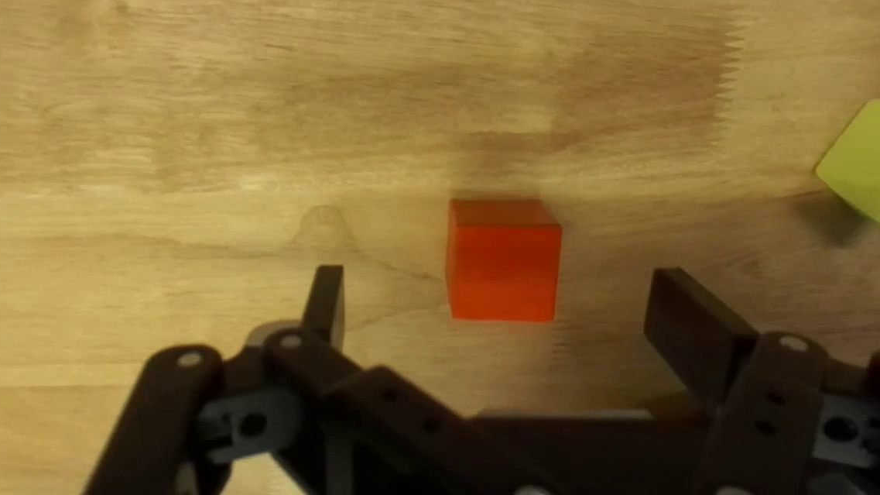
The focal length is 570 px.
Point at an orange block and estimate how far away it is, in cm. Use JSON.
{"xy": [505, 274], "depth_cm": 17.6}
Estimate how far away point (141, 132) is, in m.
0.196
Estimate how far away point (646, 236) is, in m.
0.204
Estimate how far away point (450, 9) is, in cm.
18.2
